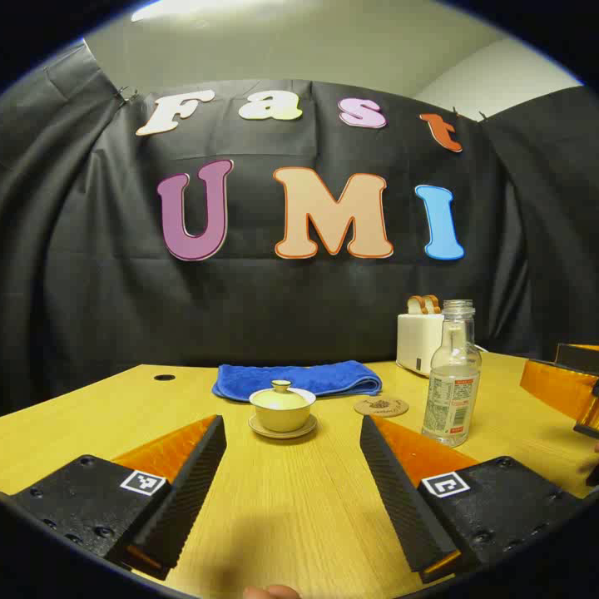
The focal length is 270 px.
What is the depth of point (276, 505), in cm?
15.8
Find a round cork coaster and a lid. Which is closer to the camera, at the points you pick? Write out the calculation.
Round cork coaster: pixel (375, 406), depth ≈ 37.7 cm
Lid: pixel (279, 398), depth ≈ 30.0 cm
Compare the depths: 30.0 < 37.7
Closer to the camera: lid
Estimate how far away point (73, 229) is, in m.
0.548
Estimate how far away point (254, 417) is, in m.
0.325
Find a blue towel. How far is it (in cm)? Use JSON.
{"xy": [331, 379], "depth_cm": 48.2}
